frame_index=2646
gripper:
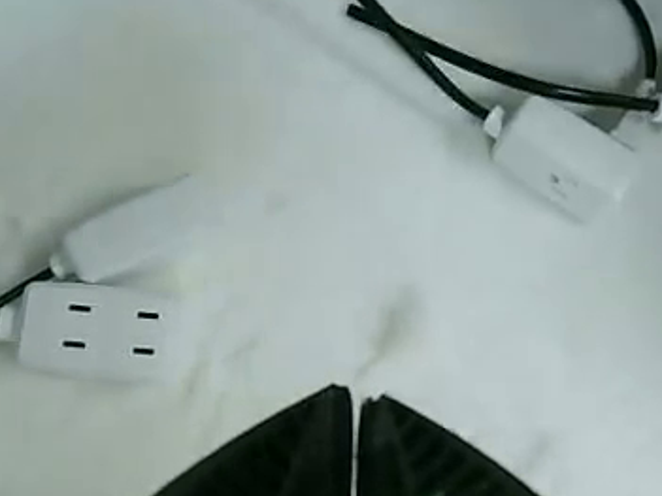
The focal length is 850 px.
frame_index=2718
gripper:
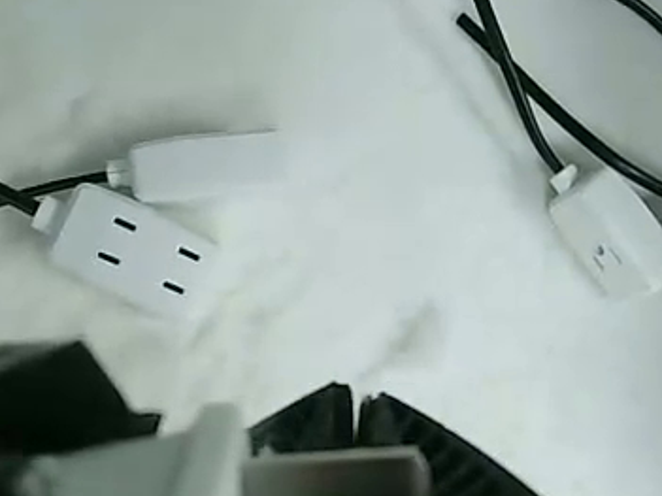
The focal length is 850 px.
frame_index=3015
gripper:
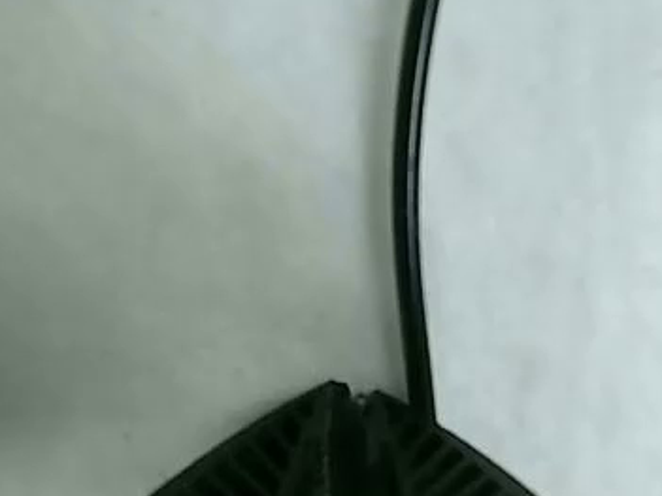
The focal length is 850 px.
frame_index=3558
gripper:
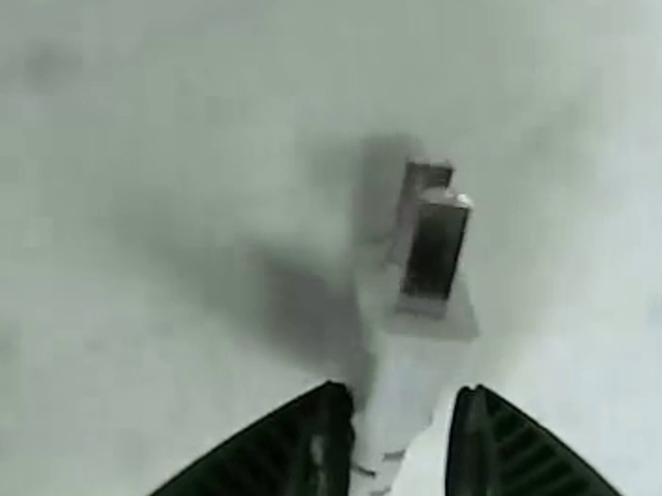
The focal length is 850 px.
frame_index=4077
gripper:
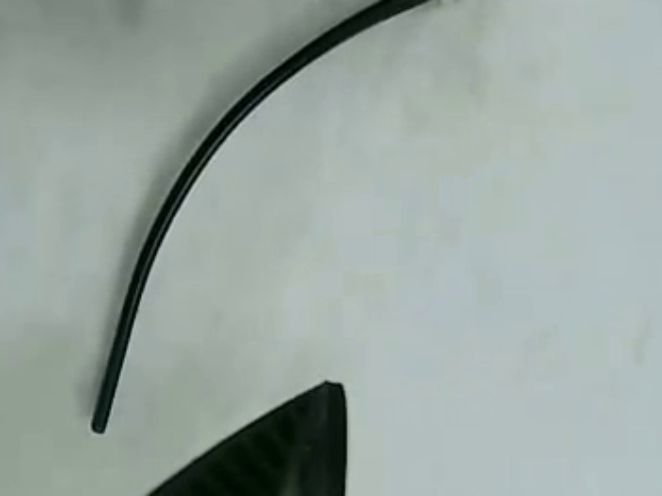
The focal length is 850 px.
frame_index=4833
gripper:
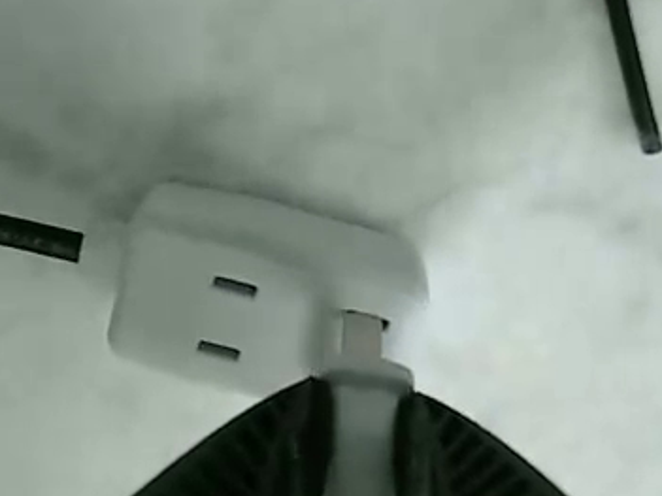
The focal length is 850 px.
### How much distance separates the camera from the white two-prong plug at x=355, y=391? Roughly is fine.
The camera sees the white two-prong plug at x=355, y=391 at a depth of 132 mm.

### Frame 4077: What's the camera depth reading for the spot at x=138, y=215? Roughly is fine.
Measured from the camera, the spot at x=138, y=215 is 191 mm away.

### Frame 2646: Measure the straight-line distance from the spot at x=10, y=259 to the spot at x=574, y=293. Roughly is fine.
Between the spot at x=10, y=259 and the spot at x=574, y=293, the distance is 200 mm.

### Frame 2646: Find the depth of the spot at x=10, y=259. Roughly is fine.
Seen from the camera, the spot at x=10, y=259 lies at a depth of 304 mm.

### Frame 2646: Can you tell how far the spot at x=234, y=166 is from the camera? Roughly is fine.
Looking through the camera, the spot at x=234, y=166 is about 316 mm away.

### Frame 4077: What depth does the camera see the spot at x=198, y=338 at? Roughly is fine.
Measured from the camera, the spot at x=198, y=338 is 199 mm away.

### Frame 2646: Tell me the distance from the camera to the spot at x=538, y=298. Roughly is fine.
The spot at x=538, y=298 is at a depth of 307 mm.

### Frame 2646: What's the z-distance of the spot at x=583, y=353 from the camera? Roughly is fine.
The estimated depth of the spot at x=583, y=353 from the camera is 302 mm.

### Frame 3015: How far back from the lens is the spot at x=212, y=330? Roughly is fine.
Seen from the camera, the spot at x=212, y=330 lies at a depth of 126 mm.

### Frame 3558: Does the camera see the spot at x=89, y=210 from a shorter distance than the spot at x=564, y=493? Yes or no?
No.

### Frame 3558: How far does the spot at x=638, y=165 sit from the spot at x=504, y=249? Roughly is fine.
The Euclidean distance from the spot at x=504, y=249 to the spot at x=638, y=165 measures 21 mm.

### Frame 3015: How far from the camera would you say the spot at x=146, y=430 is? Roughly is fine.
The scene depth at the spot at x=146, y=430 is 131 mm.

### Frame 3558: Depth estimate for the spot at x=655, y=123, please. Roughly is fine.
The spot at x=655, y=123 sits 111 mm from the camera.

